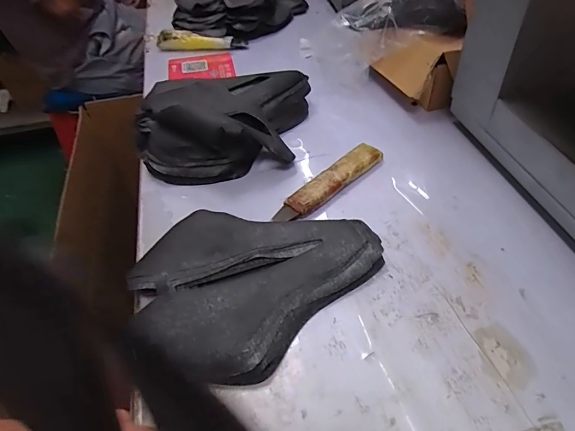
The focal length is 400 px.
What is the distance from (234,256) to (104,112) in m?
1.135

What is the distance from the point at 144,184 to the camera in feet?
1.815

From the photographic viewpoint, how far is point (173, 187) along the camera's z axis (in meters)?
0.552

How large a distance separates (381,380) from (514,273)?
19.2cm

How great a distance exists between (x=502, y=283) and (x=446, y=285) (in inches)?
2.33

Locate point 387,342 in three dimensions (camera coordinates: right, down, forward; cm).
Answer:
(9.5, 12.0, 37.2)

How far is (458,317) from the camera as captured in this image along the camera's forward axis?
385mm

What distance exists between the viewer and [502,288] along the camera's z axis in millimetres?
403

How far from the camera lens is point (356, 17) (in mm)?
640

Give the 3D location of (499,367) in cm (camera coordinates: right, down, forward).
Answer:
(19.0, 13.7, 34.7)

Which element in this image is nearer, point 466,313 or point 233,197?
point 466,313

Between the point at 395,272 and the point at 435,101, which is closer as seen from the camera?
the point at 395,272

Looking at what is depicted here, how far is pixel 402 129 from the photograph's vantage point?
2.139 feet

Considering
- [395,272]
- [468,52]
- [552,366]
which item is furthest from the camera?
[468,52]

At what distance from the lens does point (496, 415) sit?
1.054 feet

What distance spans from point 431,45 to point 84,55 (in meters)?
1.115

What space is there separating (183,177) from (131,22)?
110.6cm

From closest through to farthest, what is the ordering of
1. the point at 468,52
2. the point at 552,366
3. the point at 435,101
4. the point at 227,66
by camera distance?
the point at 552,366
the point at 468,52
the point at 435,101
the point at 227,66

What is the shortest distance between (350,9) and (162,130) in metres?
0.360

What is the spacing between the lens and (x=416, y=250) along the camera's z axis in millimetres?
447

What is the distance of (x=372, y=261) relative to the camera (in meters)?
0.417

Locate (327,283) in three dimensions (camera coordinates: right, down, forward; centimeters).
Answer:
(4.1, 6.9, 40.4)

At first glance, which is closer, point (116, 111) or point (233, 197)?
point (233, 197)
